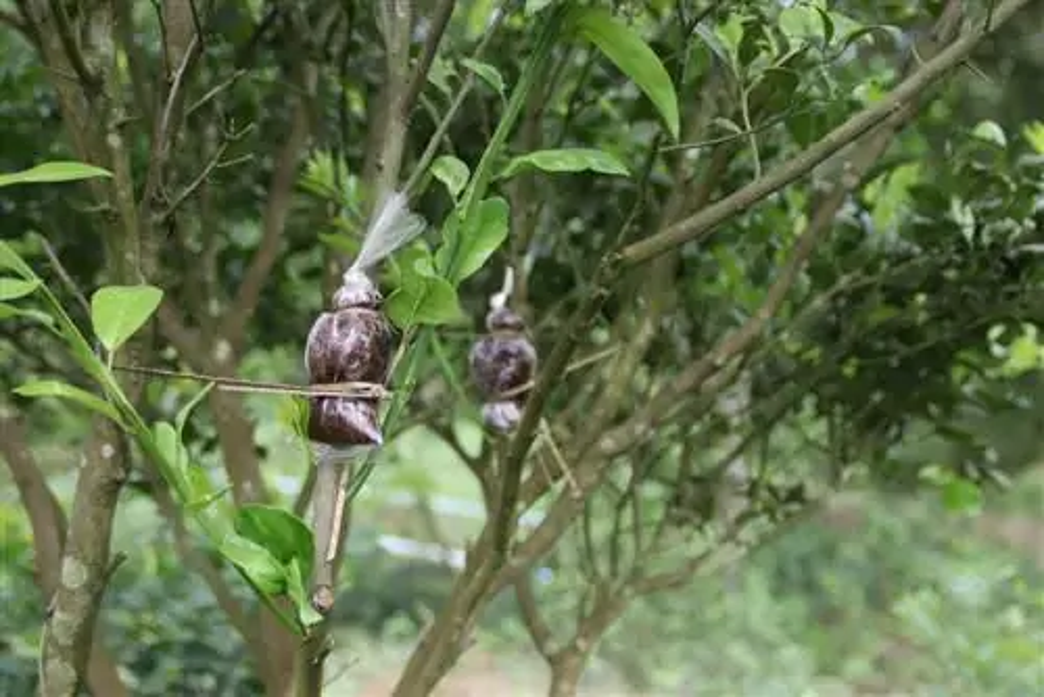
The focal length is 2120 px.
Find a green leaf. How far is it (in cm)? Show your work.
Location: (631, 61)
Edge pixels: (585, 9), (677, 138)
Size in pixels = sqrt((677 - 585)^2 + (138 - 9)^2) = 158 px
True size: about 10.0 cm
Distance = focal length * true size / size in pixels = 2120 * 10.0 / 158 = 134.2 cm
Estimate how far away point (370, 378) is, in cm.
125.7
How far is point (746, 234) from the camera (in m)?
1.876
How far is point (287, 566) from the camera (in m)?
1.251
